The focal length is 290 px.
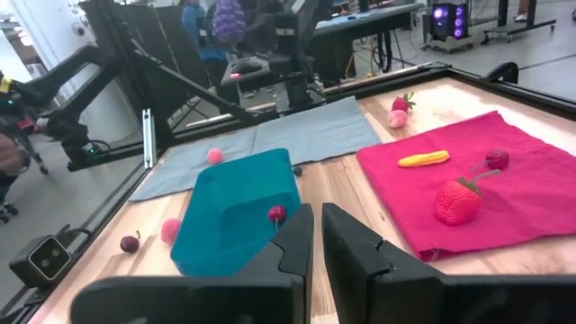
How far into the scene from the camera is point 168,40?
3768mm

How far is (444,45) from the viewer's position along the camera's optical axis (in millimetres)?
3877

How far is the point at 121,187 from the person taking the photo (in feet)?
1.903

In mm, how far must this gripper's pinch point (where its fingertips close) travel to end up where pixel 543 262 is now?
240

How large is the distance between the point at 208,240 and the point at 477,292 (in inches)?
13.14

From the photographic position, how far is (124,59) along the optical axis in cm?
65.3

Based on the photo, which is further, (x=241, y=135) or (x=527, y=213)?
(x=241, y=135)

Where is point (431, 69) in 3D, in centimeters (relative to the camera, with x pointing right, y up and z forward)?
(35.5, 23.5, 72.4)

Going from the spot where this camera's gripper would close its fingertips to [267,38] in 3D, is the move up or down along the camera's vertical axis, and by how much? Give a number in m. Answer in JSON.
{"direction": "up", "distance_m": 0.245}

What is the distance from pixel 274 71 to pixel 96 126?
3.629 metres

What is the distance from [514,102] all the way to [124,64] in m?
0.782

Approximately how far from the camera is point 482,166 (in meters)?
0.354

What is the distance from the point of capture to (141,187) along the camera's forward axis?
562mm

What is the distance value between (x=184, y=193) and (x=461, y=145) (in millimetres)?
440

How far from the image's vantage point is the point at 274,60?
2.205 feet

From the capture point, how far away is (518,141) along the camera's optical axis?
0.378m

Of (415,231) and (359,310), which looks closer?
(359,310)

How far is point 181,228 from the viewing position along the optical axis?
29.0 centimetres

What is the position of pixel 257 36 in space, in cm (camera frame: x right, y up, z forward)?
(-5.5, 22.6, 51.7)

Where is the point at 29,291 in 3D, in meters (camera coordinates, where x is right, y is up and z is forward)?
(-0.314, -0.154, 0.351)

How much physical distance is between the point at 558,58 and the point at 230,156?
3.644 m

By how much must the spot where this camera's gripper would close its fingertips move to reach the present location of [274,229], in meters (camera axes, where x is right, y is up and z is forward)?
(-0.028, -0.060, 0.246)

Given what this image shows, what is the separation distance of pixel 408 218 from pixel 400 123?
25.5cm

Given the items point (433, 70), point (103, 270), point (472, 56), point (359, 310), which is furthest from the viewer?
point (472, 56)

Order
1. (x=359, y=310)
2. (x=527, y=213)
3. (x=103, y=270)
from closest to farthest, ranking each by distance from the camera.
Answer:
(x=359, y=310) < (x=527, y=213) < (x=103, y=270)

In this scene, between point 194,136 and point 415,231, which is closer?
point 415,231

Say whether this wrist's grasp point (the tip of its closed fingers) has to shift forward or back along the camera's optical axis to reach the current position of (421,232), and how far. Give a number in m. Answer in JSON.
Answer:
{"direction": "forward", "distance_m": 0.176}
